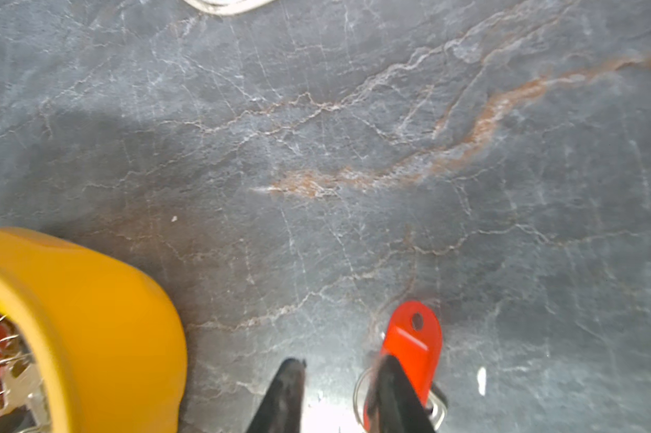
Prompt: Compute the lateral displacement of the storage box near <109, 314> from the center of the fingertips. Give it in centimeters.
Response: left by 8.2 cm

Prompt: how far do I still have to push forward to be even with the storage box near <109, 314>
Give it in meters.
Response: around 0.026 m

